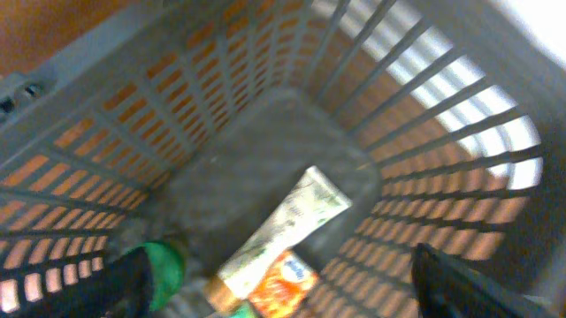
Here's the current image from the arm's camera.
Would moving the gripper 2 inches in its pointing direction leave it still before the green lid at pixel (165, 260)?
yes
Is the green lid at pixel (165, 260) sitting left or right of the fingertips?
left
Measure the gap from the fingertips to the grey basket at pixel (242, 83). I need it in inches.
around 10.3 inches
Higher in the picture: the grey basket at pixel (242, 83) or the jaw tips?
the grey basket at pixel (242, 83)
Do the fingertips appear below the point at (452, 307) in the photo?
no
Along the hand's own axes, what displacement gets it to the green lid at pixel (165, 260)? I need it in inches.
4.7 inches left; 5.8 inches down; 5.7 inches forward
